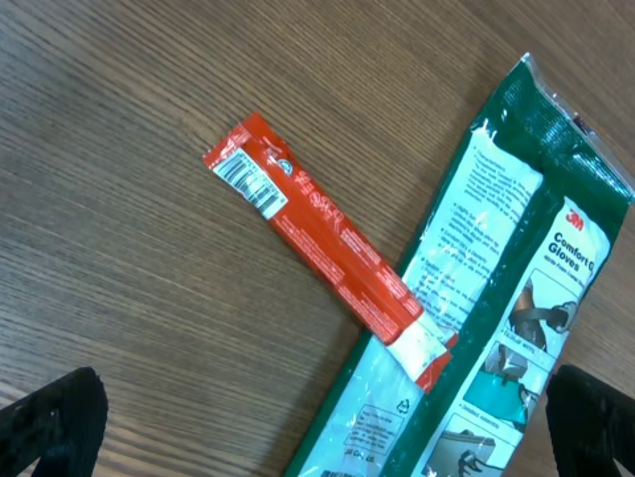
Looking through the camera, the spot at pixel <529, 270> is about 24.3 centimetres away.
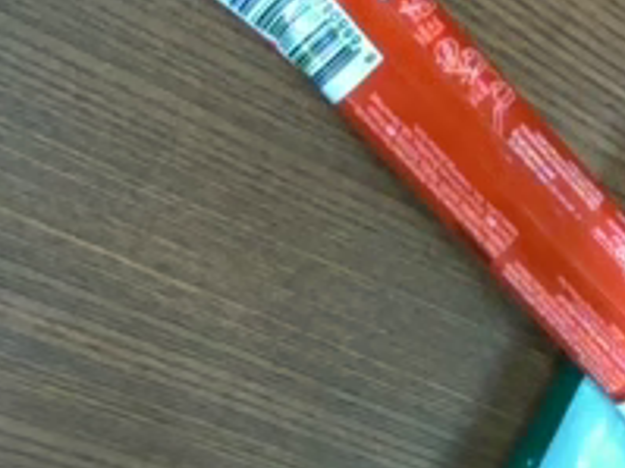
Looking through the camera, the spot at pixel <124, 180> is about 19.7 centimetres away.
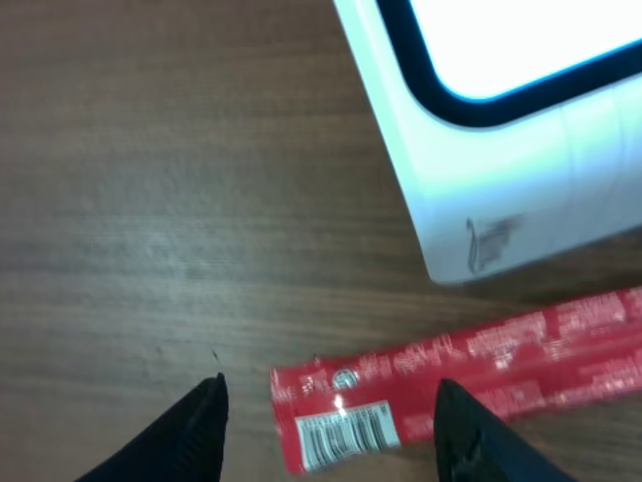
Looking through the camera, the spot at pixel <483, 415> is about 7.3 centimetres away.
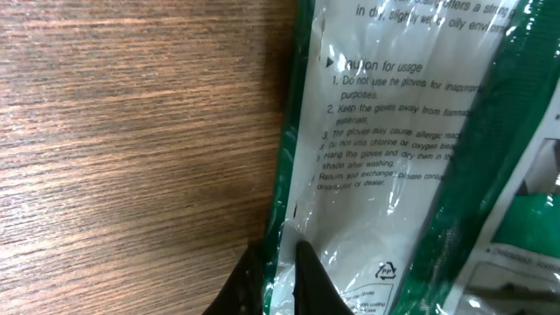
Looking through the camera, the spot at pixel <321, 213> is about 9.3 centimetres away.
